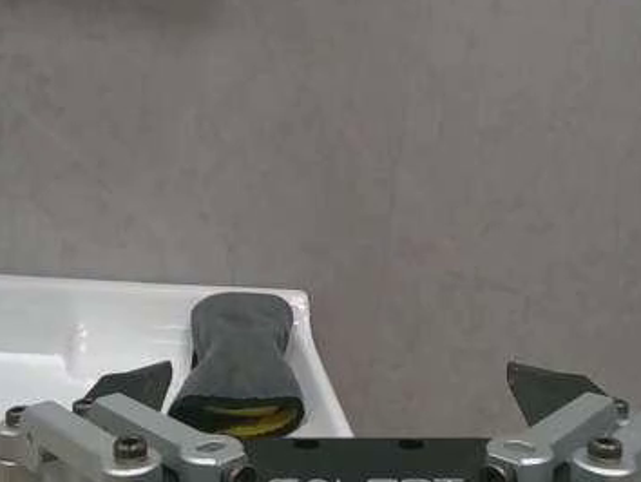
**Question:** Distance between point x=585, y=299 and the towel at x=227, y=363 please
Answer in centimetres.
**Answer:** Around 41cm.

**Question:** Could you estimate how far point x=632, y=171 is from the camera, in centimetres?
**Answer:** Around 74cm.

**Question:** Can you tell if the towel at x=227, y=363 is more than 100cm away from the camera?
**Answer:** No.

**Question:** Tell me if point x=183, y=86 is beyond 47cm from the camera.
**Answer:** Yes.

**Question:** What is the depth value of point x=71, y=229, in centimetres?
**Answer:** Around 65cm.

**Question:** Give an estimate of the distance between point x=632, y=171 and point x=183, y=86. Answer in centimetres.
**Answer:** Around 47cm.

